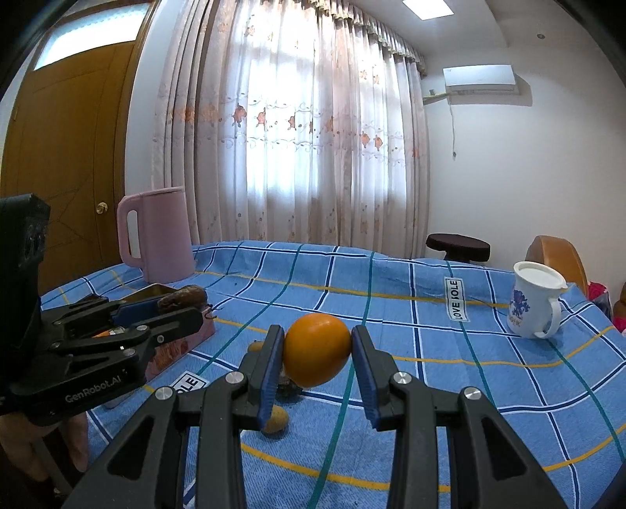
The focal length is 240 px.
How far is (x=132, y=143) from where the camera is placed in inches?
30.71

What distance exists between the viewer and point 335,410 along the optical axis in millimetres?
188

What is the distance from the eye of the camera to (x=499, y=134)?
151.4cm

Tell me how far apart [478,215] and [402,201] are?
83.3cm

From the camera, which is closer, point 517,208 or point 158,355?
point 158,355

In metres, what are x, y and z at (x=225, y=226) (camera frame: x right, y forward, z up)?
(-0.461, 1.154, 0.218)

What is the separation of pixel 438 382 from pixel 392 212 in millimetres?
1987

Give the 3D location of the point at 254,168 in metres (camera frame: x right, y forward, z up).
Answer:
(-0.321, 1.168, 0.538)

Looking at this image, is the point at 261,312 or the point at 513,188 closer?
the point at 261,312

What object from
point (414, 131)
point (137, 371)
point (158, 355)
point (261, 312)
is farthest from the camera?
point (414, 131)

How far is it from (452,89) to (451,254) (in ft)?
5.743

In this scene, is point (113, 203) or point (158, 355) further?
point (113, 203)

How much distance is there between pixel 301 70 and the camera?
113.7 centimetres

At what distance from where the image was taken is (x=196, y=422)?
0.062 m

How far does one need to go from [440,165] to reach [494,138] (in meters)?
0.703

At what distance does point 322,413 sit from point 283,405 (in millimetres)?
37

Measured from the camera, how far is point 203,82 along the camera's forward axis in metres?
0.838

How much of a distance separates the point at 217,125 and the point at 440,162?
2163mm

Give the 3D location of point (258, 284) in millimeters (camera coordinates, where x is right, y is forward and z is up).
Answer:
(-111, 457, -29)

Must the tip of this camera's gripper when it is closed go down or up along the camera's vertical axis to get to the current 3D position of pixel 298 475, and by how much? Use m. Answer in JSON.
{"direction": "down", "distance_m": 0.109}

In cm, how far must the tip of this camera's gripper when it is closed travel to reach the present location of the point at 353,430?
10.6

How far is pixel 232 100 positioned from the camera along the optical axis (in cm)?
97.2

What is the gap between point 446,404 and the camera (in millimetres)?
64

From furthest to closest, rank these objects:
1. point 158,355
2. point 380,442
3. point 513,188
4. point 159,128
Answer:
1. point 513,188
2. point 159,128
3. point 158,355
4. point 380,442

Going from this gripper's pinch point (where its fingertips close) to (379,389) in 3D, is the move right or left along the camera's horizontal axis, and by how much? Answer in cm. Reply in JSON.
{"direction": "right", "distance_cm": 2.0}

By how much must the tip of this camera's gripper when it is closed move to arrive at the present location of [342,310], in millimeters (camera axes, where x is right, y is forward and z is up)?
(41, 236, -26)

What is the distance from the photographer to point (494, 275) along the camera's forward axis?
357 mm
